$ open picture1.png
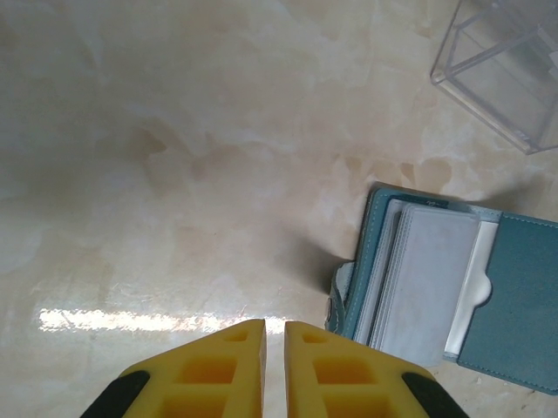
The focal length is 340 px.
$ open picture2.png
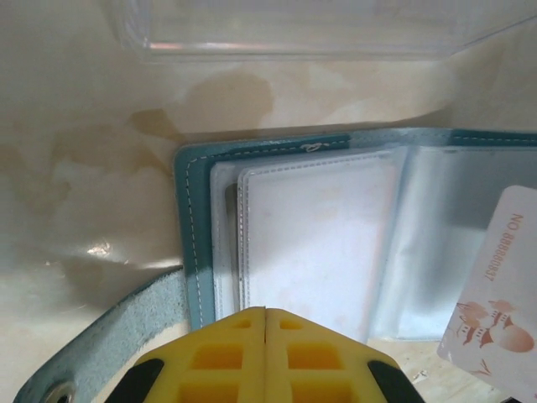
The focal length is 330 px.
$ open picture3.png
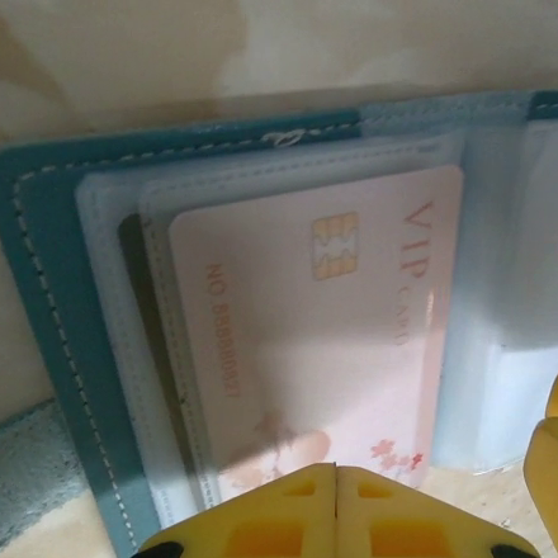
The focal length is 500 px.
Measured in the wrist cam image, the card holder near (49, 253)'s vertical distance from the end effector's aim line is 1.9 in up.
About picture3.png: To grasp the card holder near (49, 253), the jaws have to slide left.
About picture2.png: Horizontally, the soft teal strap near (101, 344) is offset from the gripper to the left.
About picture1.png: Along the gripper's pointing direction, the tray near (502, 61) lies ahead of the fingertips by 5.9 in.
